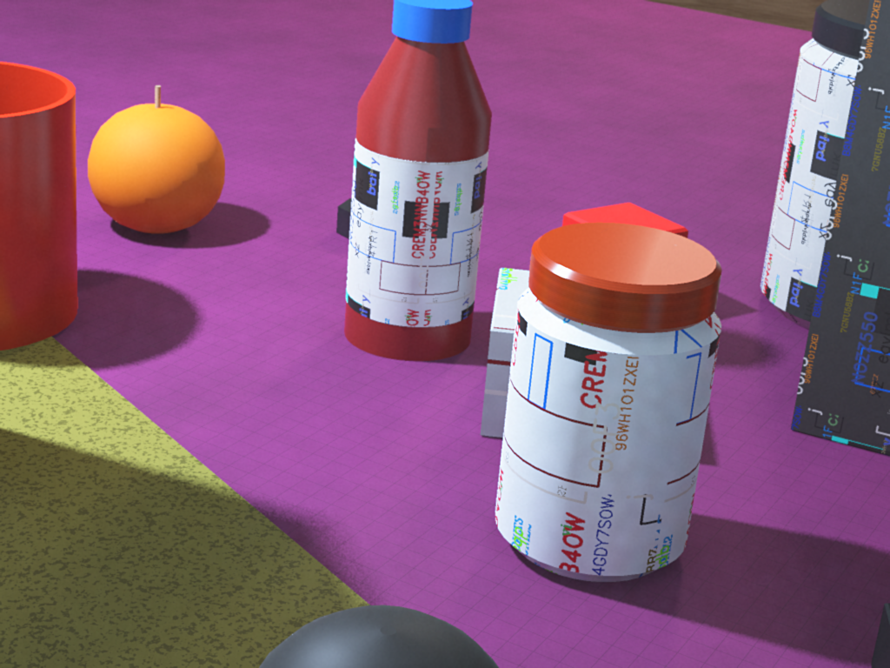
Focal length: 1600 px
What's the distance from my viewpoint to the jar at [607, 399]? I need it in mm. Digits only.

466

What is the distance between the camera and the bottle at [418, 190]? I need it in mm. Digits only.

612

what depth is pixel [318, 226] at
I need it in mm. Digits only.

779

which one closer to camera, pixel [732, 587] or pixel [425, 410]?

pixel [732, 587]

Where along the depth axis is pixel [567, 544], counting from the camera? I need it in mm. Digits only.

487

